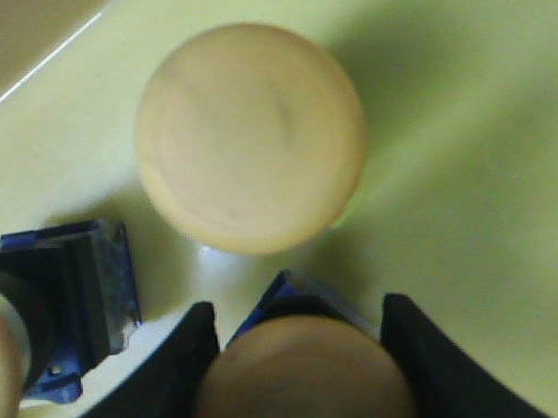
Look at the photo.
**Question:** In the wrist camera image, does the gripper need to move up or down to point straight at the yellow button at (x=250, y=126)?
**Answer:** up

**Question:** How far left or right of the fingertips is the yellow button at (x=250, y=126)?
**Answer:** left by 1.0cm

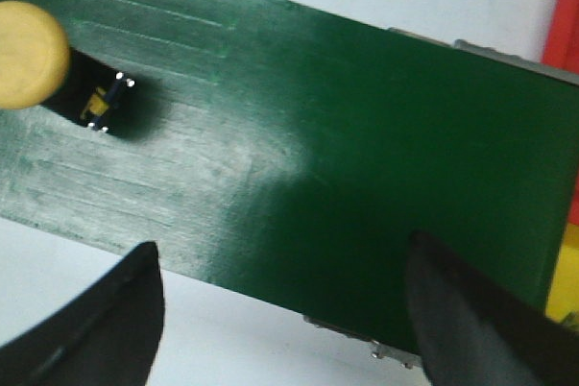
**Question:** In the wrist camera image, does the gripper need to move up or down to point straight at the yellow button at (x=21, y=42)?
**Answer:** up

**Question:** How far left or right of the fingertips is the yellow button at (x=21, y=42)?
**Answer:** left by 7.8cm

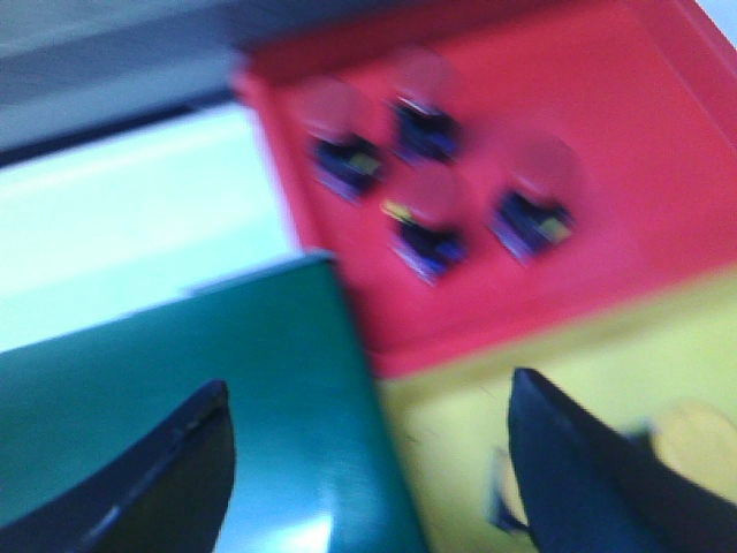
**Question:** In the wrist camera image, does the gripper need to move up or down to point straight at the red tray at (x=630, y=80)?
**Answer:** up

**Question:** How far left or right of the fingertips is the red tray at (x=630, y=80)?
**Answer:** right by 18.8cm

